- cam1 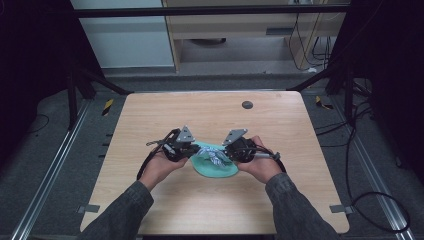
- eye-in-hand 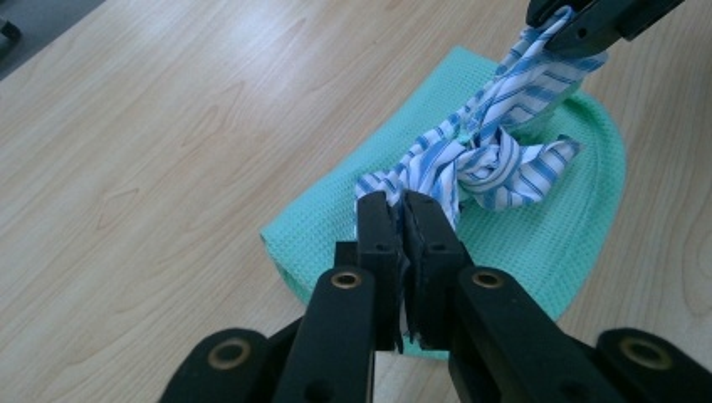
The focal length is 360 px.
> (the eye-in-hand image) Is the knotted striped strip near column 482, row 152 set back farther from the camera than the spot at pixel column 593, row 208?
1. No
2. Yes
1
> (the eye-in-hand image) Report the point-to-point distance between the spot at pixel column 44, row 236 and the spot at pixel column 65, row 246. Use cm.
1.8 centimeters
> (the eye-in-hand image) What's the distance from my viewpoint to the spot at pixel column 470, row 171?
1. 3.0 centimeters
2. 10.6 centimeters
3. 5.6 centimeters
2
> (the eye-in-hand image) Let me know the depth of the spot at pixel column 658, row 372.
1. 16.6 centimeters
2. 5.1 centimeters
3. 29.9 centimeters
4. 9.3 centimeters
2
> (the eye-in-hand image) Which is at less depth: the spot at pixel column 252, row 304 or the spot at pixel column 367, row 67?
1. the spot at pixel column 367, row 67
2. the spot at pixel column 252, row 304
2
